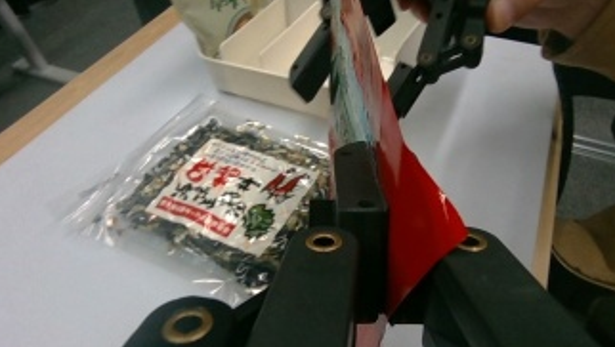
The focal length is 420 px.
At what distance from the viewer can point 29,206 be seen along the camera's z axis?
402 mm

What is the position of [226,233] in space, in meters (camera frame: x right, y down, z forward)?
(-0.064, 0.049, 0.337)

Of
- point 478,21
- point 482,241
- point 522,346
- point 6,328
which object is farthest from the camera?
point 6,328

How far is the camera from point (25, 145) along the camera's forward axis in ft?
1.53

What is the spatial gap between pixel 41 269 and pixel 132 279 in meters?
0.08

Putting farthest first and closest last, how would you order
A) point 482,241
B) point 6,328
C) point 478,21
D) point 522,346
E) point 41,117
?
point 41,117
point 6,328
point 478,21
point 482,241
point 522,346

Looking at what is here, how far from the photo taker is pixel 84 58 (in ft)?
6.06

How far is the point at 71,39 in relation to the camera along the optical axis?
77.31 inches

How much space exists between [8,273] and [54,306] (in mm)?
59

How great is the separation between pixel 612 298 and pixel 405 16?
442 millimetres

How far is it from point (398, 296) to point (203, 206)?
0.29 m

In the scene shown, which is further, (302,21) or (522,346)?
(302,21)

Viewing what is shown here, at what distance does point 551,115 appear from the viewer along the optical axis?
0.42 m

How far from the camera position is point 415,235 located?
7.9cm

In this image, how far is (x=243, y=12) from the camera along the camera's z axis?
1.583 ft

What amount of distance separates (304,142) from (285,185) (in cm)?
6.2

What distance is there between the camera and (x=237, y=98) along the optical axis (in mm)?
483

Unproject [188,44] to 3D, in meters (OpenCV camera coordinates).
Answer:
(-0.157, -0.172, 0.580)

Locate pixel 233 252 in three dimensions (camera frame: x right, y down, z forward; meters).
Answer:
(-0.055, 0.061, 0.321)

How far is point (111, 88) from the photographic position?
523 mm

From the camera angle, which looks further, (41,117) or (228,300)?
(41,117)

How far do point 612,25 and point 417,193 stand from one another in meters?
0.29

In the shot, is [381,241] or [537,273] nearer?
[381,241]
